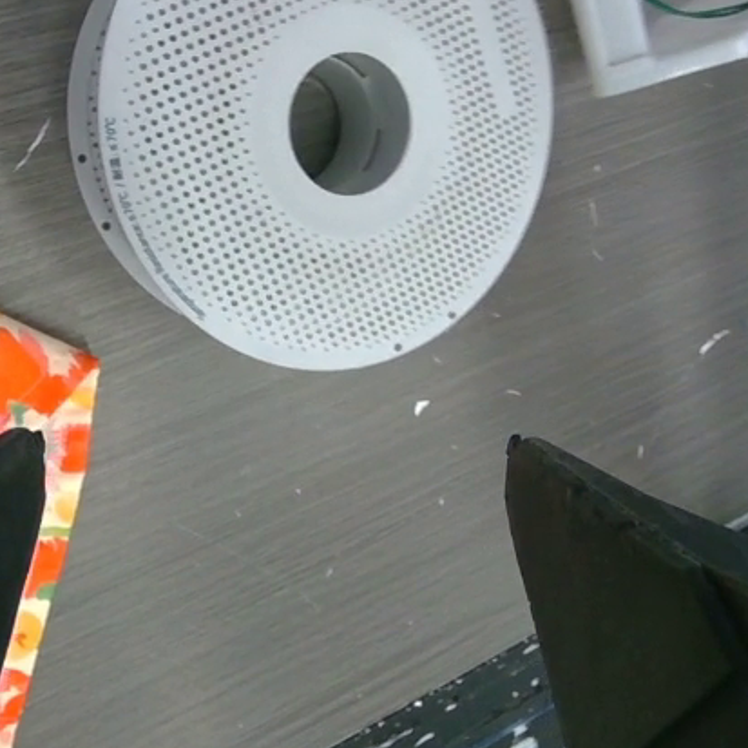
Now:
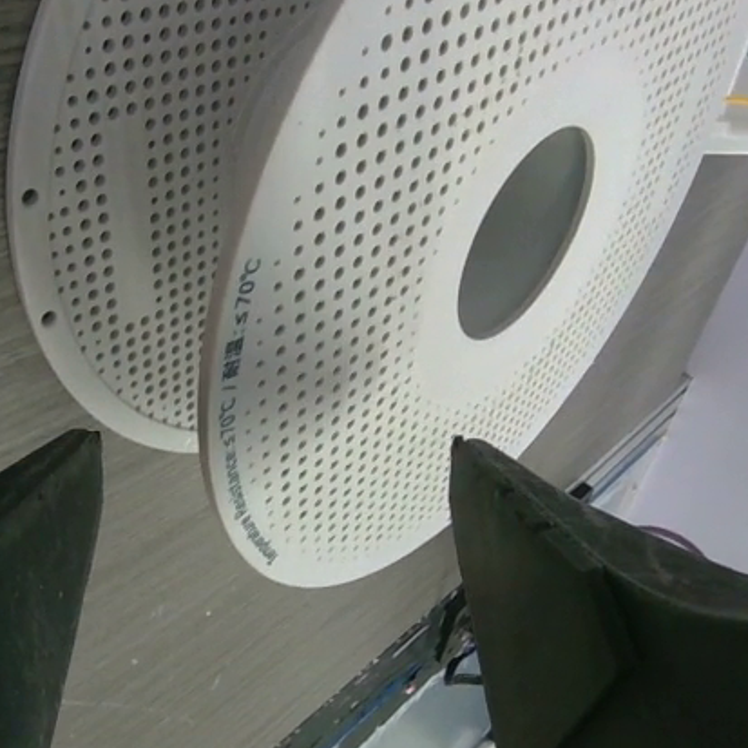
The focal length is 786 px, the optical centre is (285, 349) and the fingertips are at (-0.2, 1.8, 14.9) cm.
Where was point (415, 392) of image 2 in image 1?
[283, 217]
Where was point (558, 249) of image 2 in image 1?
[407, 139]
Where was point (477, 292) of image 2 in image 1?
[345, 170]
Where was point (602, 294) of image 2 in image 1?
[484, 176]
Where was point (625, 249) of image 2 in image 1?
[486, 138]
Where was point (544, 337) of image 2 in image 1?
[420, 202]
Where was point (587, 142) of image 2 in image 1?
[381, 62]
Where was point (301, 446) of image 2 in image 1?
[191, 234]
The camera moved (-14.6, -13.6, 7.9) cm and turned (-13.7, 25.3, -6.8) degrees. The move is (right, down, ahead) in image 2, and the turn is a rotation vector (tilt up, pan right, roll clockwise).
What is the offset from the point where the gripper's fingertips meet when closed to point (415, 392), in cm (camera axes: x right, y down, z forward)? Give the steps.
Same point in image 1: (283, 217)
Lens distortion: small
Corrected for the turn = (283, 217) rotated by (13.7, -25.3, 6.8) degrees = (-73, -40)
Parallax in x = -73 - 415 = -488 px
Pixels from centre = -73 - 285 = -358 px
Depth = (focal length · move right - pixels from centre · move ahead) / parallax = (786 · (-14.6) - (-358) · 7.9) / (-488) = (-11475.6 - (-2828.2)) / (-488) = -8647.4 / (-488) = 17.7 cm
Right of the camera = (x - centre x) · depth / focal length = (415 - 285) · 17.7 / 786 = 2.9 cm
Down from the camera = (y - centre y) · depth / focal length = (392 - 349) · 17.7 / 786 = 1.0 cm
From the fingertips = (right, down, depth) - fingertips = (2.9, 1.0, 17.7) - (-0.2, 1.8, 14.9) = (3.1, -0.8, 2.8) cm
Would closing now pinch that exact spot? no
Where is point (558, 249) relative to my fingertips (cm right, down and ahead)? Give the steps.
Same point in image 1: (407, 139)
Lens distortion: small
Corrected for the turn = (407, 139) rotated by (13.7, -25.3, 6.8) degrees = (86, -95)
Parallax in x = 86 - 558 = -472 px
Pixels from centre = 86 - 285 = -199 px
Depth = (focal length · move right - pixels from centre · move ahead) / parallax = (786 · (-14.6) - (-199) · 7.9) / (-472) = (-11475.6 - (-1572.1)) / (-472) = -9903.5 / (-472) = 21.0 cm
Right of the camera = (x - centre x) · depth / focal length = (558 - 285) · 21.0 / 786 = 7.3 cm
Down from the camera = (y - centre y) · depth / focal length = (249 - 349) · 21.0 / 786 = -2.7 cm
From the fingertips = (right, down, depth) - fingertips = (7.3, -2.7, 21.0) - (-0.2, 1.8, 14.9) = (7.5, -4.5, 6.1) cm
Would closing now pinch that exact spot? no
